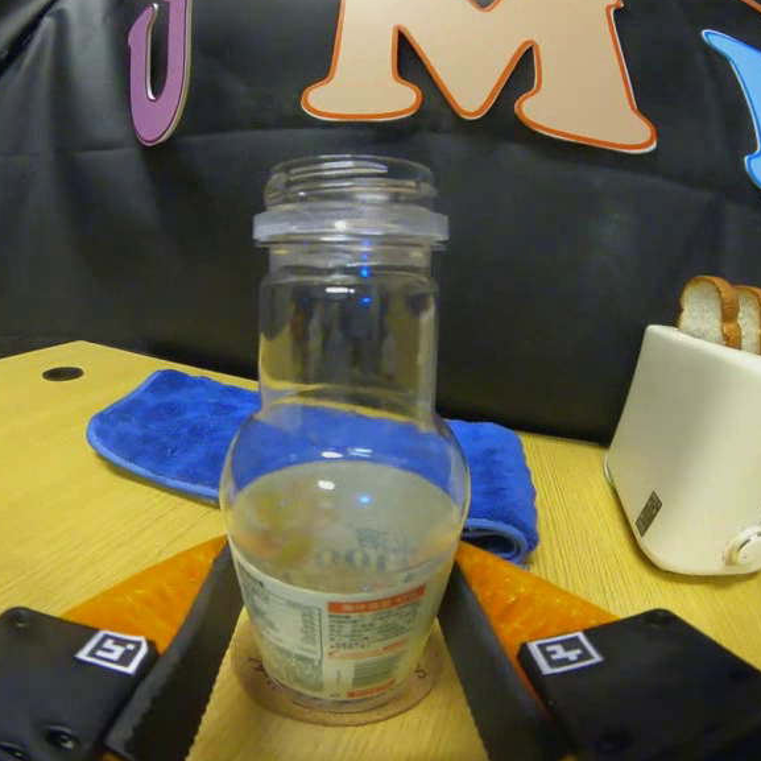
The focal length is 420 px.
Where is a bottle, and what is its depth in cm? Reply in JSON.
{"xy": [342, 491], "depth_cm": 8.7}
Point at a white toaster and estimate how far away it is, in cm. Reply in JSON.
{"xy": [699, 454], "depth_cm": 18.2}
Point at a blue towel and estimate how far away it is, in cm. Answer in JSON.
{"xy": [166, 427], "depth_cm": 33.5}
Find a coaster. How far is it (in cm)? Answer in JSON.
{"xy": [425, 675], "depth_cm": 13.6}
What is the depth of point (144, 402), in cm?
36.8
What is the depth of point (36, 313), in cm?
63.4
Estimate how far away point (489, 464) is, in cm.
29.2
